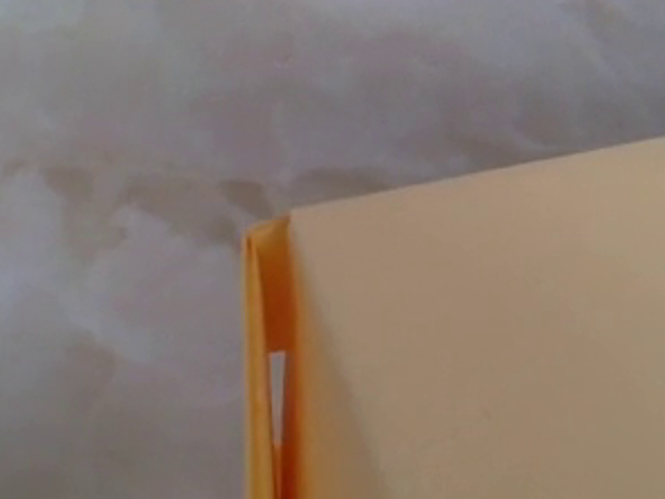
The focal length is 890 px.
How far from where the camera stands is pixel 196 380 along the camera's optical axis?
0.554 ft

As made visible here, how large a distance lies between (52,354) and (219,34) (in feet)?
0.271

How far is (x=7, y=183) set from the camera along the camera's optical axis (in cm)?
17.3

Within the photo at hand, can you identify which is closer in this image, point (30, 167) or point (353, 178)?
point (30, 167)

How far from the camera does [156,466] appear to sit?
0.161 meters

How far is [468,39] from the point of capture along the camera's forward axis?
0.729 feet

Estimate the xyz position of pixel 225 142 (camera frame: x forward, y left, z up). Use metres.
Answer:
(0.191, 0.023, 0.023)

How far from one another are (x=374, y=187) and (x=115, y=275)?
2.38 inches

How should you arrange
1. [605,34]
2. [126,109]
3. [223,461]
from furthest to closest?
[605,34] > [126,109] > [223,461]

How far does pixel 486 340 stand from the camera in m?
0.079

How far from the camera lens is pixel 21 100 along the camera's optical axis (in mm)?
181

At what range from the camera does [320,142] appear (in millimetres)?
198

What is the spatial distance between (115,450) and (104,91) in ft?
0.250

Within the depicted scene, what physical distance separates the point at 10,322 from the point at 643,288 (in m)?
0.120

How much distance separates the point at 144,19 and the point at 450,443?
15.3cm

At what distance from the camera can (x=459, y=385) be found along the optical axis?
0.074 m

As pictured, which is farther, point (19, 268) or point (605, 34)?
point (605, 34)

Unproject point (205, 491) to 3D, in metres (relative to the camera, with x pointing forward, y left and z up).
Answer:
(0.162, 0.023, -0.045)

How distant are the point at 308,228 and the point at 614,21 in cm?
17.5

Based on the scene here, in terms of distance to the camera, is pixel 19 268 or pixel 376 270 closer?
pixel 376 270

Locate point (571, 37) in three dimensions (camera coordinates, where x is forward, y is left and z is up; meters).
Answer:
(0.233, -0.062, 0.055)

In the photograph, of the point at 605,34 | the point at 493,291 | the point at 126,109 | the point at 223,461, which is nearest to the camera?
the point at 493,291

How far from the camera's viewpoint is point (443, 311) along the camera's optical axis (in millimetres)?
82
